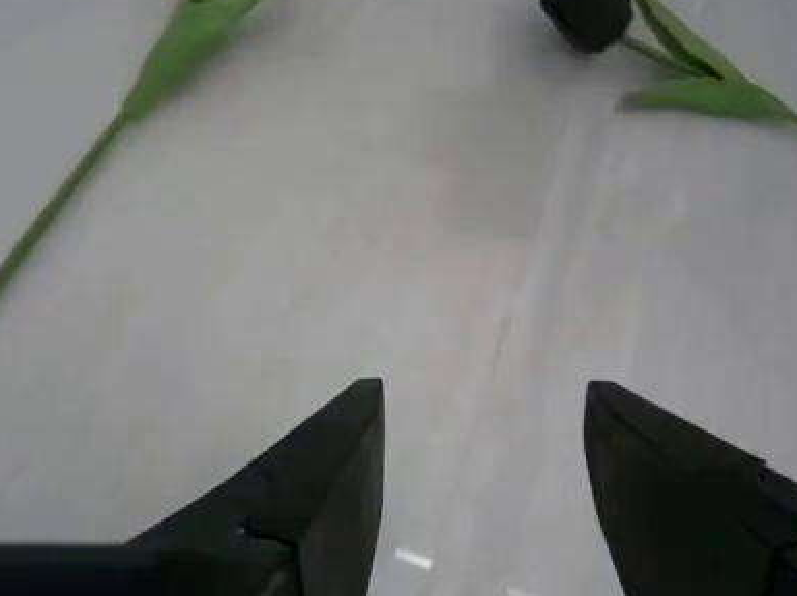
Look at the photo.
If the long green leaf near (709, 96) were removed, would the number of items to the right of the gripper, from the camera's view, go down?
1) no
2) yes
2) yes
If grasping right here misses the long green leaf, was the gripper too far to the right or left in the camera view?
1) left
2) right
1) left
